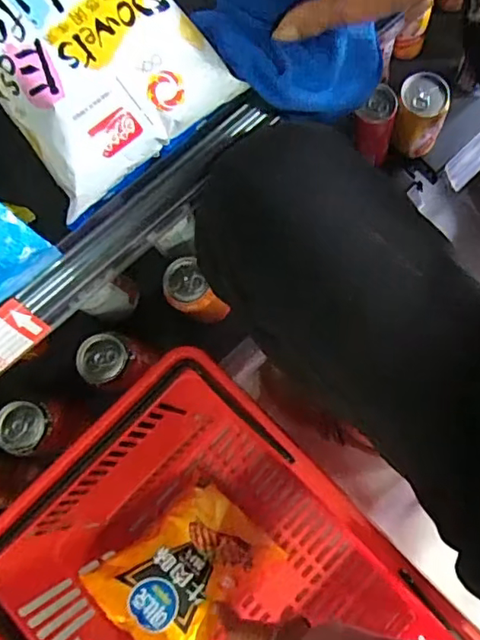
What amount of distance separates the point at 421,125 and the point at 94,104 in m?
0.448

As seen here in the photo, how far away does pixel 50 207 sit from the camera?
441 millimetres

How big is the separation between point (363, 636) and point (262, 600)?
28.1 centimetres

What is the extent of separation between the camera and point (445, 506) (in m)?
0.436

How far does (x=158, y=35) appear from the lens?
38.3cm

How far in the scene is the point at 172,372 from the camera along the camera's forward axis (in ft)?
1.921

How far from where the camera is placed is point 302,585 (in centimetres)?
73.5

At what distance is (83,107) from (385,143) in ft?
1.406

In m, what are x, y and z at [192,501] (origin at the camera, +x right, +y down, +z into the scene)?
(-0.052, 0.232, 0.734)

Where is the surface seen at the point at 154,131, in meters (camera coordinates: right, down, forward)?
(-0.056, -0.133, 0.399)

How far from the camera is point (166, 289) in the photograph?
63.8 centimetres

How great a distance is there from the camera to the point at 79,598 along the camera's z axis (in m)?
0.662

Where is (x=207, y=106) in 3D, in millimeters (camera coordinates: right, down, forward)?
(-19, -155, 403)

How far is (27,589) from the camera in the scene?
63.4 cm

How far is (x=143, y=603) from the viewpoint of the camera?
660mm

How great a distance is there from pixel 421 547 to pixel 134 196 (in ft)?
1.766
